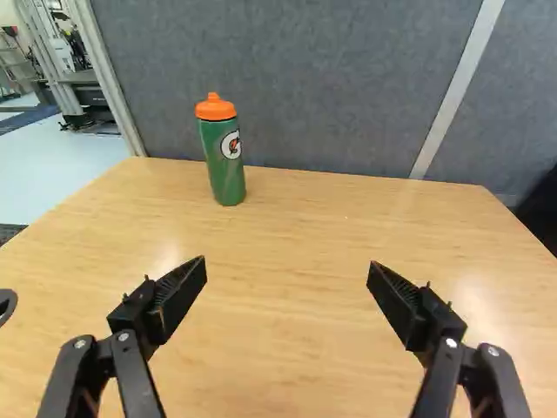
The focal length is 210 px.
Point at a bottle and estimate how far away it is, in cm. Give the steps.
Position in the image: (224, 161)
Opposite edges: (211, 92), (236, 205)
Size in pixels = sqrt((236 - 211)^2 + (205 - 92)^2) = 116 px
Real size ≈ 22.5 cm
Depth = focal length * real size / size in pixels = 210 * 22.5 / 116 = 40.7 cm
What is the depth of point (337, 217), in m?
0.465
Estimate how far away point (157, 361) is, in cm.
25.2
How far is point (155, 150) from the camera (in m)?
0.651
